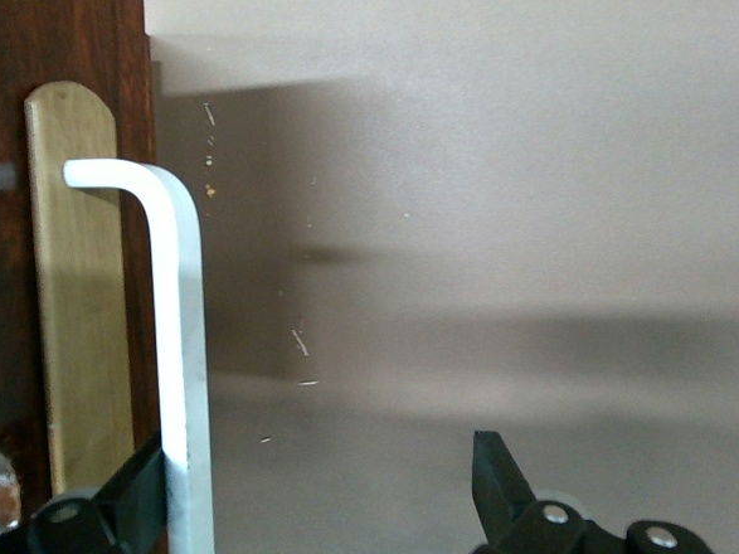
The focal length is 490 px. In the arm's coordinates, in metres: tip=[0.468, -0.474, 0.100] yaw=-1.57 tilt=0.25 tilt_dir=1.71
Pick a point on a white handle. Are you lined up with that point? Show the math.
White handle: at (181, 327)
Going straight down, the gripper lands at: (390, 346)
Error right in the image ≈ -0.025 m
Error up in the image ≈ 0.049 m
Image right, in the arm's axes = (cos(yaw), sin(yaw)) = (cos(-1.57), sin(-1.57)) = (0.001, -1.000)
Image up, in the arm's axes = (-sin(yaw), cos(yaw)) = (1.000, 0.001)
Move = error right × image right + error up × image up = -0.025 × (0.001, -1.000) + 0.049 × (1.000, 0.001) = (0.049, 0.025) m
Target = tip + move = (0.468, -0.474) + (0.049, 0.025) = (0.517, -0.449) m
Distance to move = √(0.049² + 0.025²) = 0.055 m
Lined up (within 0.02 m)? 0.055 ≥ 0.02, so no
